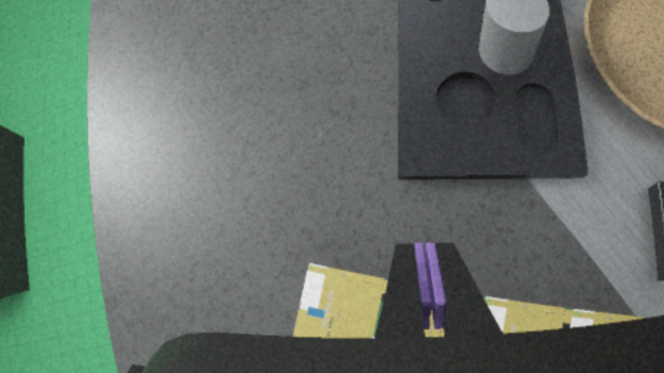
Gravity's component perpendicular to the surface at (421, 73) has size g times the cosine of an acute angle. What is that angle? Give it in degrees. 0
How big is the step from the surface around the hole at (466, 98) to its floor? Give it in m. 0.010
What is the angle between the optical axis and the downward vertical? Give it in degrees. 19
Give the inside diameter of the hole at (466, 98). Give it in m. 0.046
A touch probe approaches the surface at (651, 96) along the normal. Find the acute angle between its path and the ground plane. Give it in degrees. 89
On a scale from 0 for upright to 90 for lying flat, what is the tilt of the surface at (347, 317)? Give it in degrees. 90
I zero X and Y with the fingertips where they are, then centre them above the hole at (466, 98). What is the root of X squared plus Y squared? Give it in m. 0.141
